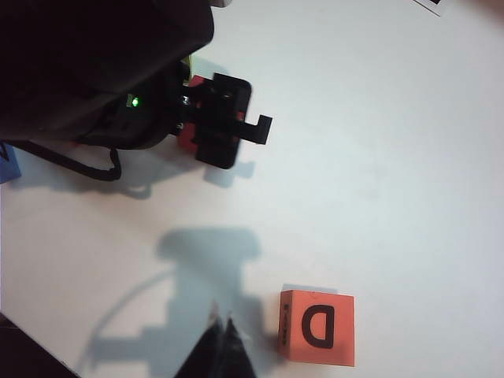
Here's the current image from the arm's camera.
[request] Please report the distance between the lens and the orange block near (317, 320). (in cm)
[reply] 27.7 cm
[request] Which direction, left or right, aligns the end effector with the orange block near (317, 320)?
[reply] right
